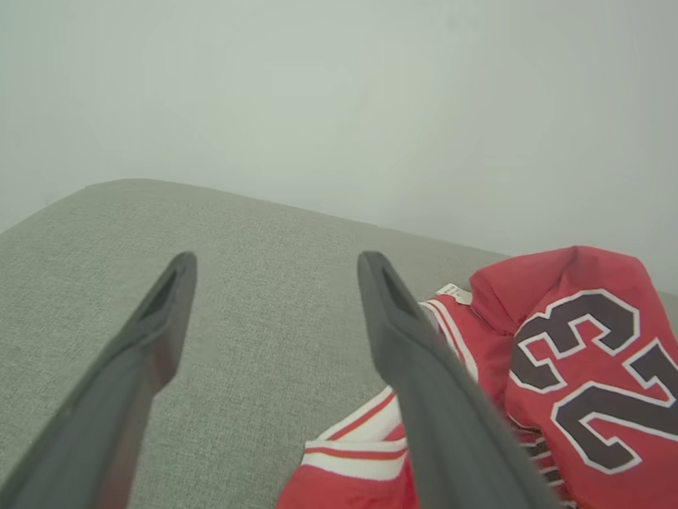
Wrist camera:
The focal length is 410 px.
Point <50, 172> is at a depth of 64 cm.
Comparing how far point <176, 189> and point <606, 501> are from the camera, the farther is point <176, 189>.
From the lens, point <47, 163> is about 63 cm away.
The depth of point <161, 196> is 44 cm.
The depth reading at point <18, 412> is 19 cm.
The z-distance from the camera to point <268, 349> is 26 cm.
